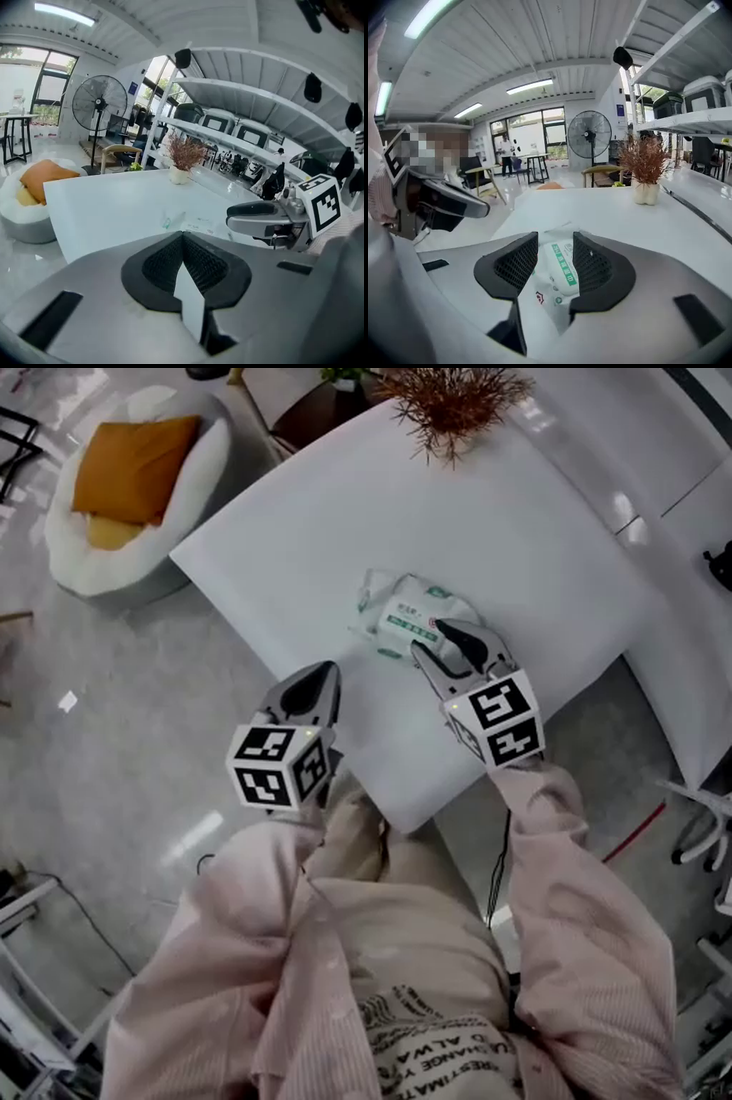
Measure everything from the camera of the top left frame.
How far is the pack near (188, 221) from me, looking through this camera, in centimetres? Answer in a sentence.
The z-distance from the camera to the pack near (188, 221) is 28.0 centimetres.
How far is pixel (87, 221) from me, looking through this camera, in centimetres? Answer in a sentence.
The z-distance from the camera to pixel (87, 221) is 18.1 centimetres.
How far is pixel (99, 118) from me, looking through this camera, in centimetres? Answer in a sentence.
The z-distance from the camera to pixel (99, 118) is 114.4 centimetres.
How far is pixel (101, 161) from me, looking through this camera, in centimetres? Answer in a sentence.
The z-distance from the camera to pixel (101, 161) is 164.1 centimetres.
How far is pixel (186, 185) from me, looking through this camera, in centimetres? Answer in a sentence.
The z-distance from the camera to pixel (186, 185) is 58.5 centimetres.
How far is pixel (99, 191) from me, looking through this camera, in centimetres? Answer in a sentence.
The z-distance from the camera to pixel (99, 191) is 27.5 centimetres.
